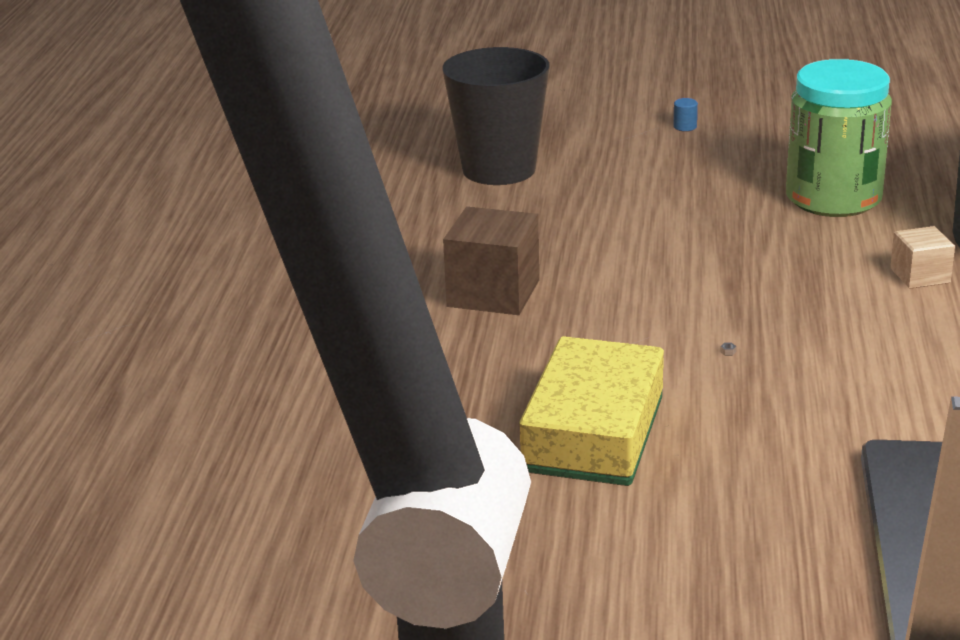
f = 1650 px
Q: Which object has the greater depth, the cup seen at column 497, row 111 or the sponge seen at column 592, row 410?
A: the cup
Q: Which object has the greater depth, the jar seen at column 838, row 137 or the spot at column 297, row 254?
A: the jar seen at column 838, row 137
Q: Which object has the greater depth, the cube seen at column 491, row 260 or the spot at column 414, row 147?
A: the spot at column 414, row 147
